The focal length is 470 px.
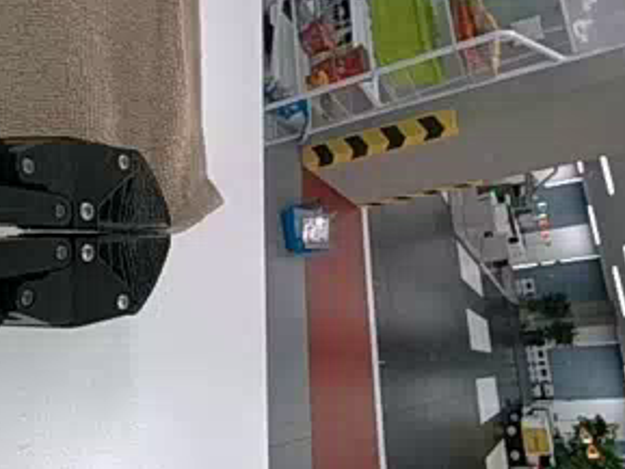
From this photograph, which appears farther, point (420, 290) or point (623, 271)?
point (623, 271)

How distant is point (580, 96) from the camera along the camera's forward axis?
1937 millimetres

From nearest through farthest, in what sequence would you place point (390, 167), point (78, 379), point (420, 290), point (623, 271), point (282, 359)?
point (78, 379)
point (282, 359)
point (390, 167)
point (420, 290)
point (623, 271)

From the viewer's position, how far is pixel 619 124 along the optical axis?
2155 mm

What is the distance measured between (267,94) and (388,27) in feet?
1.670

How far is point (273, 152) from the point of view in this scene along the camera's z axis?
219.8 centimetres

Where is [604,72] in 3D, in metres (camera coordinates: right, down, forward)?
(1.189, -0.661, 1.851)

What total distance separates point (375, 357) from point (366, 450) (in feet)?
1.814

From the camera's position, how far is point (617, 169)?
26.733 ft

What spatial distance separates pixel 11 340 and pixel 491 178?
9.060 feet

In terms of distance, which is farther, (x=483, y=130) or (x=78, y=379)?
(x=483, y=130)

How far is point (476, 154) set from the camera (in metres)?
2.422

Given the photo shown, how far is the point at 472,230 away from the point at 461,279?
926 mm

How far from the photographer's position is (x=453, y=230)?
633.8 centimetres

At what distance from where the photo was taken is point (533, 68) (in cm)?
156.4

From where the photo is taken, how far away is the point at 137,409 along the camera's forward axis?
0.301 metres

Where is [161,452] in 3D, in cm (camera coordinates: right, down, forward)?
(-9.9, 14.4, 31.2)

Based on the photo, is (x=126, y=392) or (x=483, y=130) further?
(x=483, y=130)

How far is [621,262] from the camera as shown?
9.675m

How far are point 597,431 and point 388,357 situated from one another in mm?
7662

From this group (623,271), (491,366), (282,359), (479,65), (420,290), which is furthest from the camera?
(623,271)

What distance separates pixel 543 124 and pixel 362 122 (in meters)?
0.849

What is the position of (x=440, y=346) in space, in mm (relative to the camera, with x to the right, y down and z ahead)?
(1226, 1077, 4471)
